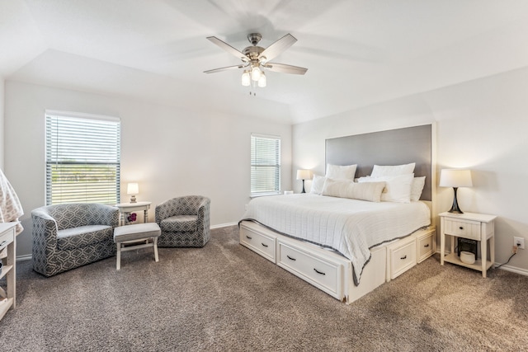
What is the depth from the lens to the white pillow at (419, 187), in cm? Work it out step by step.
Edge pixels: (420, 176), (414, 201)
Real size across the line of sight ≈ 39.3 cm
Size in pixels = √((420 − 414)² + (201 − 176)²) = 26 px
Focal length ≈ 220 px
Depth = focal length × real size ÷ size in pixels = 220 × 39.3 ÷ 26 = 332.5 cm
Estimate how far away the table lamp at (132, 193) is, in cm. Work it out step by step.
Edge pixels: (133, 182), (133, 202)
Real size across the line of sight ≈ 33.9 cm
Size in pixels = 202 − 182 = 20 px
Depth = focal length × real size ÷ size in pixels = 220 × 33.9 ÷ 20 = 372.9 cm
